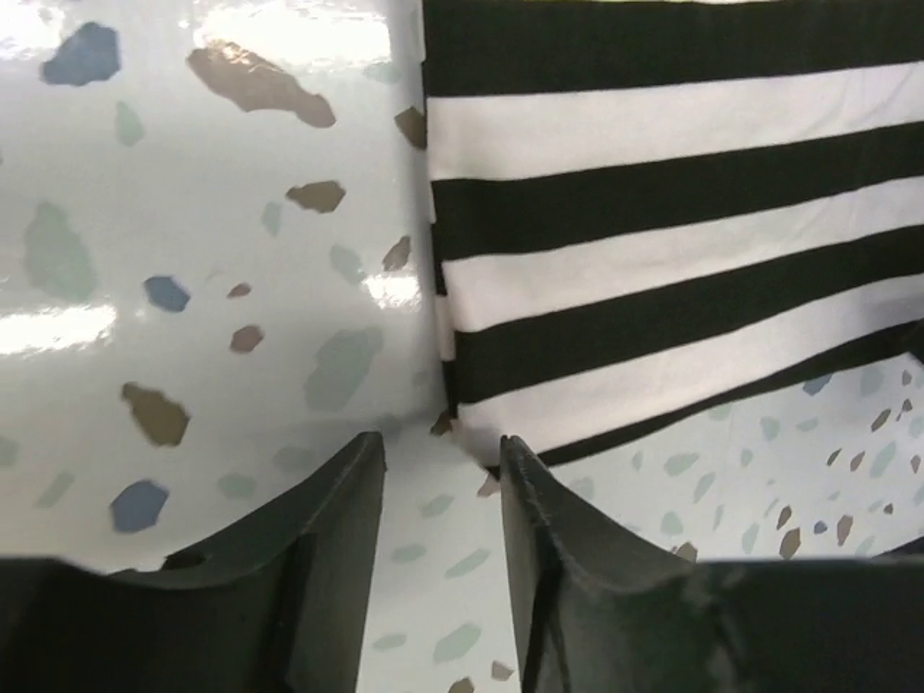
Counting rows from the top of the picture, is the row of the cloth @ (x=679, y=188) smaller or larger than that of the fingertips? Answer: smaller
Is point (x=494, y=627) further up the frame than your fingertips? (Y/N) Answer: N
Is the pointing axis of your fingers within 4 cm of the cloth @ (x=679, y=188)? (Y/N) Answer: N
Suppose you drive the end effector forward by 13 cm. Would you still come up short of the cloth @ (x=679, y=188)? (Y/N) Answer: N
